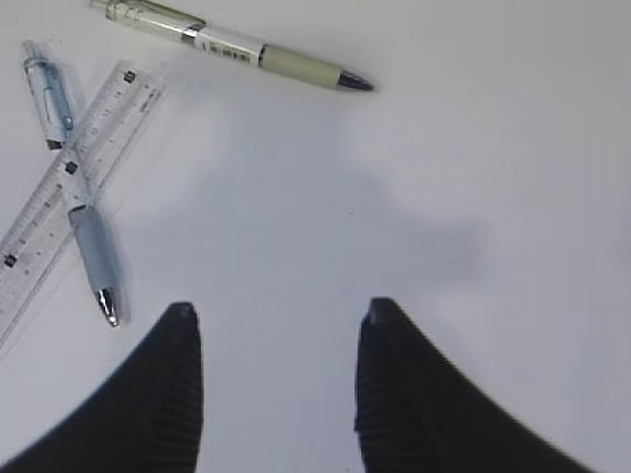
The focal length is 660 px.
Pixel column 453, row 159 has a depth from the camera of 0.29 metres.
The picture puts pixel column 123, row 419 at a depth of 0.08 metres.
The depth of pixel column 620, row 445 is 0.27 metres.
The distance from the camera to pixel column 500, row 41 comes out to 0.30 metres.
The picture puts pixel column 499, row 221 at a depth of 0.29 metres.
